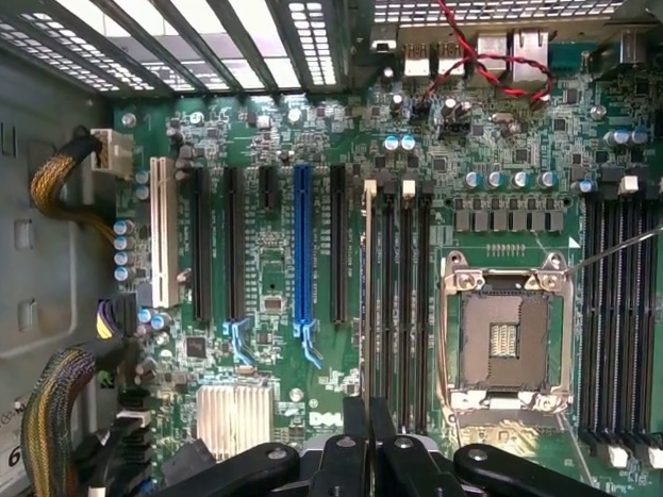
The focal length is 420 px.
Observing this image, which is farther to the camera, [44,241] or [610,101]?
[610,101]

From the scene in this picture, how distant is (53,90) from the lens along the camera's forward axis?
215mm

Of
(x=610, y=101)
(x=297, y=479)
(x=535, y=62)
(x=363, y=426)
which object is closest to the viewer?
(x=297, y=479)

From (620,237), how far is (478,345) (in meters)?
0.10

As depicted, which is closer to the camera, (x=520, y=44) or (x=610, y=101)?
(x=520, y=44)

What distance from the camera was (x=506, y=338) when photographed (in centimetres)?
24.2

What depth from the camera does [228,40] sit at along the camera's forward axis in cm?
18.1

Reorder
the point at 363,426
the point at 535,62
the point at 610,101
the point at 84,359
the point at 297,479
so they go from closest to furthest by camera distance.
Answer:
1. the point at 297,479
2. the point at 363,426
3. the point at 84,359
4. the point at 535,62
5. the point at 610,101

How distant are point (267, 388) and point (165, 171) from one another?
13.9 cm

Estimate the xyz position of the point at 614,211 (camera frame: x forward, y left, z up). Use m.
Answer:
(0.231, -0.158, 0.021)

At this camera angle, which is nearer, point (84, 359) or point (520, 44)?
point (84, 359)

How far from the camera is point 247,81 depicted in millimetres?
231

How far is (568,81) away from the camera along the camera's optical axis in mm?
235

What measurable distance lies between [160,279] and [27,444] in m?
0.10

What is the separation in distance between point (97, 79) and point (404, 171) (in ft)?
0.57

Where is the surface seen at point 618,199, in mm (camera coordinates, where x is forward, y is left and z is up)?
(225, -156, 27)

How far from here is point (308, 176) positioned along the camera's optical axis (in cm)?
23.7

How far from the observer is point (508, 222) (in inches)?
9.36

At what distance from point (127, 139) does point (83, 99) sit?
0.102 feet

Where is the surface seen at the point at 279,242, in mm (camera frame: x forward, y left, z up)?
(250, 31, 4)

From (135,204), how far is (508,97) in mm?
227

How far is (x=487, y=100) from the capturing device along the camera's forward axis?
23.8 cm

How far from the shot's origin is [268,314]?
25.2cm
